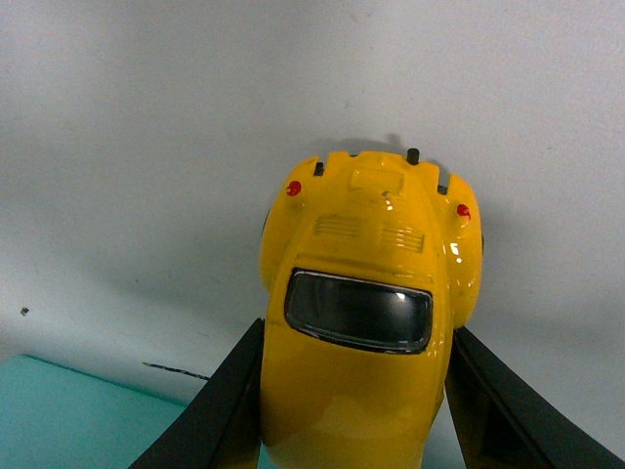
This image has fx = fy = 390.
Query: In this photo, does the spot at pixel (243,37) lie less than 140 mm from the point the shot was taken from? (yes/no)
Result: yes
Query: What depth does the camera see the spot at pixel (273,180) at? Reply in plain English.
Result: The image puts the spot at pixel (273,180) at a depth of 89 mm.
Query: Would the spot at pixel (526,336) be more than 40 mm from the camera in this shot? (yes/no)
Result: yes
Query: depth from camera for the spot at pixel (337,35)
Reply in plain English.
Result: The spot at pixel (337,35) sits 72 mm from the camera.
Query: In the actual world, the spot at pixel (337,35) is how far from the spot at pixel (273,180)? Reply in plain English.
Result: From the spot at pixel (337,35) to the spot at pixel (273,180) it is 33 mm.
